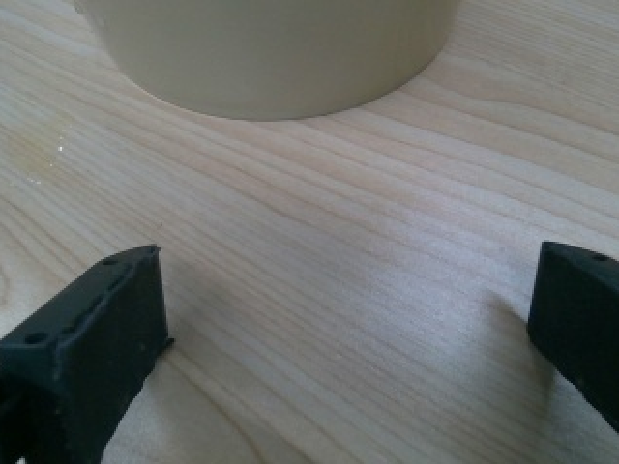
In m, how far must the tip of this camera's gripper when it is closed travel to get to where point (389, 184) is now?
0.03

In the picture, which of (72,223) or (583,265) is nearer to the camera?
(583,265)

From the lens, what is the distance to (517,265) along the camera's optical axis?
0.352 feet

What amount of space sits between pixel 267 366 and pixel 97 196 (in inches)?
2.69

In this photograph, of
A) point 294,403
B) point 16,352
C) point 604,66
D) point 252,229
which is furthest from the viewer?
point 604,66

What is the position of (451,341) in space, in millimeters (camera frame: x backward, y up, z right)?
(-99, -26, 33)

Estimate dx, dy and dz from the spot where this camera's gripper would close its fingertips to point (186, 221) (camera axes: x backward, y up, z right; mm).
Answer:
(-2, 9, -42)

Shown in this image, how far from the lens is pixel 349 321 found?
101mm

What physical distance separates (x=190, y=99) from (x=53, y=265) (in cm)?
6.1

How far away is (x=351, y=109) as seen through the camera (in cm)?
13.3

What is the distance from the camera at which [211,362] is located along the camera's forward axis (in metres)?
0.10

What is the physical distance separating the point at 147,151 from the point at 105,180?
0.048 feet

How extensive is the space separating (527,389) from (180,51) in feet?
0.39

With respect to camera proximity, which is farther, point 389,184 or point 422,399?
point 389,184

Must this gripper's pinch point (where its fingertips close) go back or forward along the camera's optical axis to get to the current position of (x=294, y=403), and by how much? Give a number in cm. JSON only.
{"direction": "back", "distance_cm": 2.0}

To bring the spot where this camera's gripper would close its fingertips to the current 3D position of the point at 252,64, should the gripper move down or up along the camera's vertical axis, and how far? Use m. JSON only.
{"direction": "up", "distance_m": 0.051}

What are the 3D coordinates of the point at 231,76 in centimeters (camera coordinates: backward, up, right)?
(-11.6, 4.3, -2.2)

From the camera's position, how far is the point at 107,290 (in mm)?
66

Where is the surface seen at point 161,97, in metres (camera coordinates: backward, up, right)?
(-0.134, 0.043, -0.047)

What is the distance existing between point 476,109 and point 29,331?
0.13m

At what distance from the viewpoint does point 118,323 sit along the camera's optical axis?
0.222 ft

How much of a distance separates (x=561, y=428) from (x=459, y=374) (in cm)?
2.3

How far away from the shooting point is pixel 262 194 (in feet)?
0.39

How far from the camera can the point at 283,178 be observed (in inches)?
4.74

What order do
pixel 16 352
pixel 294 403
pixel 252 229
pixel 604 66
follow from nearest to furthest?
pixel 16 352
pixel 294 403
pixel 252 229
pixel 604 66

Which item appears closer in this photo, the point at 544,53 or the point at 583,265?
the point at 583,265

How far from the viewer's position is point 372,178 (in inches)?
4.73
